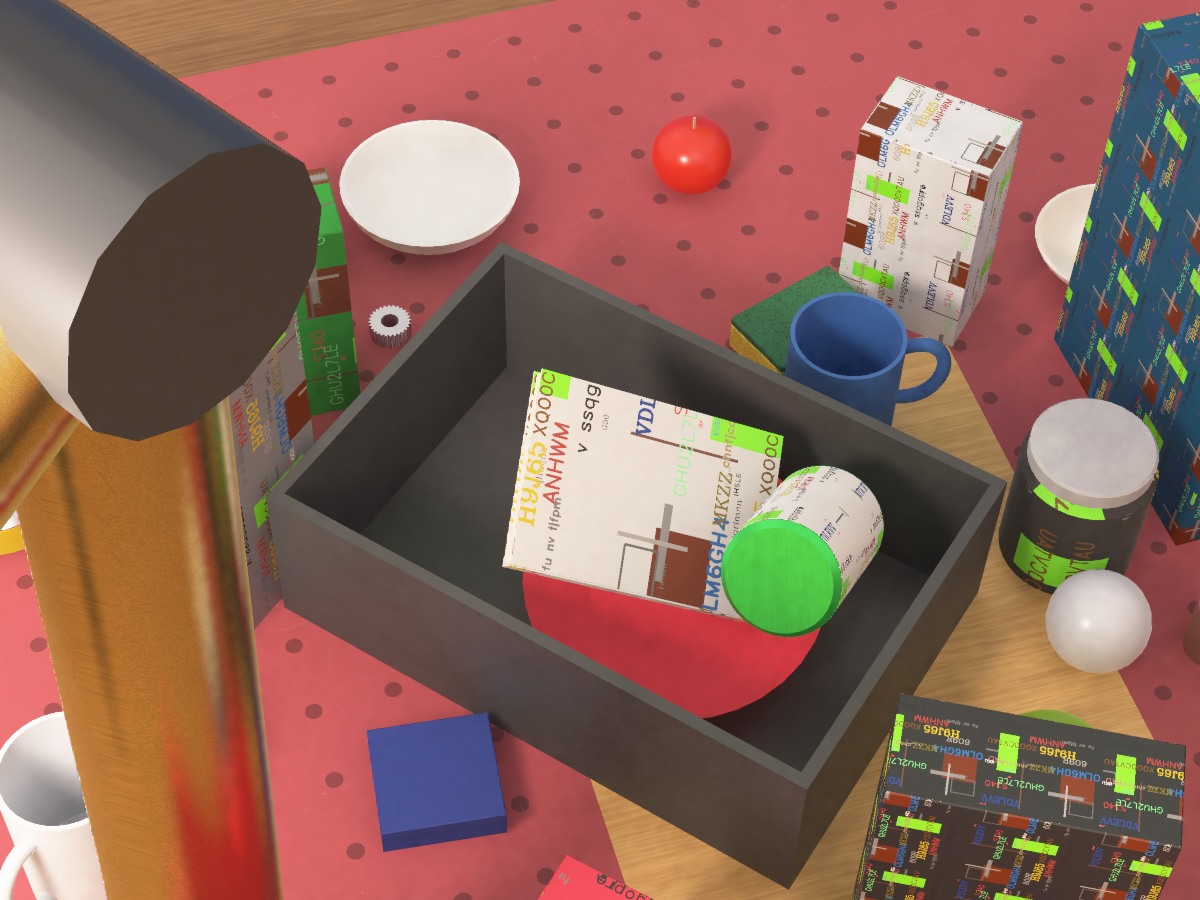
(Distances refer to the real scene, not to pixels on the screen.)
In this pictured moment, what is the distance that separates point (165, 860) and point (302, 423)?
49.6 cm

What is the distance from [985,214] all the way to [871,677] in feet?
1.275

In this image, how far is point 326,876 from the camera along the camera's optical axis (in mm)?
1310

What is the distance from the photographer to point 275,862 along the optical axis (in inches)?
37.93

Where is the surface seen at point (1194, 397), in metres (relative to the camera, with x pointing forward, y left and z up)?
(1.401, -0.383, 0.034)

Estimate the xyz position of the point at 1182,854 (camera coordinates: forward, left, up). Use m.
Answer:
(1.329, -0.356, -0.247)

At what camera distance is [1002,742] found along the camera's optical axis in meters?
1.120

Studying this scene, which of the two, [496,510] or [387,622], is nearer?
[387,622]

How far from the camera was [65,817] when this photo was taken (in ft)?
4.344

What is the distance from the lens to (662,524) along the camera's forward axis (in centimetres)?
134.3

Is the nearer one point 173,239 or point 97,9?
point 173,239

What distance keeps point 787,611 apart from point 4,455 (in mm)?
700

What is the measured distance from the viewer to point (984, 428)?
1537mm

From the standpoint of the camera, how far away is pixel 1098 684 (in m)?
1.405

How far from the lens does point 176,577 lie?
759 mm

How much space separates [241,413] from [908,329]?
0.544 meters
